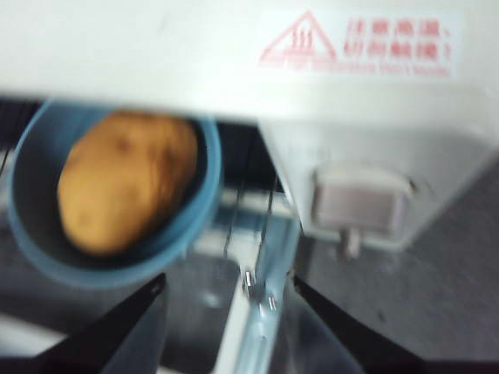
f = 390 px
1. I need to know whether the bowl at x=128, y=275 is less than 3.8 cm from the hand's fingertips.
Nope.
